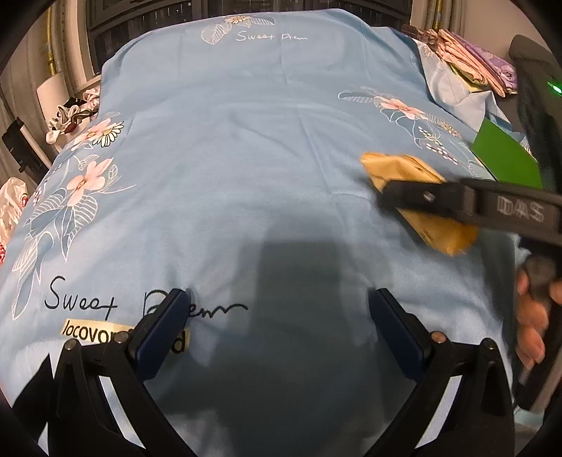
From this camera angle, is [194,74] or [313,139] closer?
[313,139]

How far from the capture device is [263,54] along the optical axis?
0.38 metres

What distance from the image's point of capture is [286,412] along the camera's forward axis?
6.8cm

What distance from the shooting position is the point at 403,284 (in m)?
0.11

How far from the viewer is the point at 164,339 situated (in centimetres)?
7.3

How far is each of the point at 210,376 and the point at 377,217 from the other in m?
0.14

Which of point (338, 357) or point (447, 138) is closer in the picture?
point (338, 357)

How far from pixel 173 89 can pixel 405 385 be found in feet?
1.86

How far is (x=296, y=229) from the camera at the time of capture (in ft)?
0.44

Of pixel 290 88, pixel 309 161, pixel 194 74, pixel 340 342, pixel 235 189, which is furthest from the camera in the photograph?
pixel 194 74

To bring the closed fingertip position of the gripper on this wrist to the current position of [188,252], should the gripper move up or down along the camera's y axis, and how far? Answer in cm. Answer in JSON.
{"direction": "up", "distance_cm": 2.1}

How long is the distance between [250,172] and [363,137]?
0.14 m

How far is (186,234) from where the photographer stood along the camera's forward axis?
129 mm

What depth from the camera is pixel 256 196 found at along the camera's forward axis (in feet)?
0.50

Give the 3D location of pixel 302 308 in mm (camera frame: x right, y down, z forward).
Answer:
(11, 39, 102)

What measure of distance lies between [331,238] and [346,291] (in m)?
0.04

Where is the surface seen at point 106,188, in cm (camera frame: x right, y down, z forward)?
(-17.5, -4.1, 16.0)

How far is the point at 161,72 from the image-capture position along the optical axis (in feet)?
1.16

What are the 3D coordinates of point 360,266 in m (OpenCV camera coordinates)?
(0.045, 0.021, 0.117)

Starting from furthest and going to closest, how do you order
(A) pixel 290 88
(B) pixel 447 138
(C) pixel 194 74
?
(C) pixel 194 74
(A) pixel 290 88
(B) pixel 447 138

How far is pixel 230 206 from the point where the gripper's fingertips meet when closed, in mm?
63

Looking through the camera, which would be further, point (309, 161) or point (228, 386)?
point (309, 161)

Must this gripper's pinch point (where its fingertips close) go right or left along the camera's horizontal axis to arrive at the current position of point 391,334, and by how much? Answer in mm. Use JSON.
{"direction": "right", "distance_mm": 49}

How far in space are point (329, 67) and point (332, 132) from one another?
1.150 feet

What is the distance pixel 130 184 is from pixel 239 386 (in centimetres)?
18.7

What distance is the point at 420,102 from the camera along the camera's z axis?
388mm

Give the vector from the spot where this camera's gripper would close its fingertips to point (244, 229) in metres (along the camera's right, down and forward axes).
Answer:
(-0.023, -0.035, 0.002)
